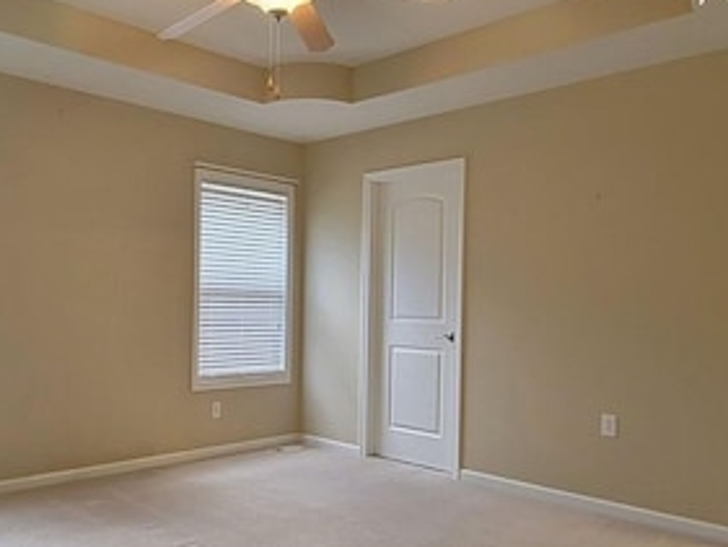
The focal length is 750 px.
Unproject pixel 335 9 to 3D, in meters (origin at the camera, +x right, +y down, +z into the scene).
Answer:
(-0.17, -1.34, 3.87)

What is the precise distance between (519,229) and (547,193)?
28cm

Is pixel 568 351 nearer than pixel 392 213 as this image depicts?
Yes

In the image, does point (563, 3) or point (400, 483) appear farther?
point (400, 483)

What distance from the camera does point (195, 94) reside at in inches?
178

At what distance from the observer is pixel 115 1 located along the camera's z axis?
362cm

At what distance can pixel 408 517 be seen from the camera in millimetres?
4025

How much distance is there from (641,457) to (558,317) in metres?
0.87

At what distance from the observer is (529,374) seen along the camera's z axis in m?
4.72

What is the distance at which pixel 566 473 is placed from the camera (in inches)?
178

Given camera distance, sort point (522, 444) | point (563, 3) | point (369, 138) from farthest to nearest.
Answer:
point (369, 138) > point (522, 444) > point (563, 3)

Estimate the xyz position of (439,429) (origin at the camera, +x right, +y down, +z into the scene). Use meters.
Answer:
(0.47, 1.06, 5.19)

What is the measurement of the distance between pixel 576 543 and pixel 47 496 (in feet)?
9.09

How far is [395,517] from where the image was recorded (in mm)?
4003

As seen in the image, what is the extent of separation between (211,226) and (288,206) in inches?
31.7

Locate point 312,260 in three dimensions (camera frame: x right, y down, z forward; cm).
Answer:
(-44, -10, 593)

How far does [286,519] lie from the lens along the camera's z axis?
382 cm

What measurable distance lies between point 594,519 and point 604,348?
93cm

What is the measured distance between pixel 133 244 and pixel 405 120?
2.06 m

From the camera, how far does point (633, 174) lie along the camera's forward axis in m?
4.35

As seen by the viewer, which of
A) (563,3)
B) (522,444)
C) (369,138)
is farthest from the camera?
(369,138)

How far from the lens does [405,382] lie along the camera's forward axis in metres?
5.41

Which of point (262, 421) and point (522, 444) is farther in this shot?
point (262, 421)
